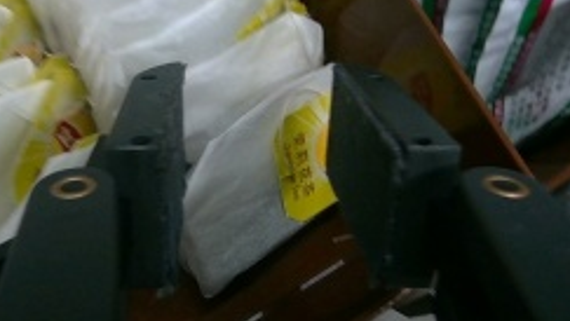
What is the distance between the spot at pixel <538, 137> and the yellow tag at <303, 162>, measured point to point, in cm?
5.8
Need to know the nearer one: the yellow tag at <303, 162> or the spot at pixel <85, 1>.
spot at pixel <85, 1>
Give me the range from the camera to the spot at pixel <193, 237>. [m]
0.104
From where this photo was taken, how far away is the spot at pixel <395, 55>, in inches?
4.6
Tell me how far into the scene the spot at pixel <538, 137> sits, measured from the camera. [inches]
5.1
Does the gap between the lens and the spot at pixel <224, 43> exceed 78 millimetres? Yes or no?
Yes.
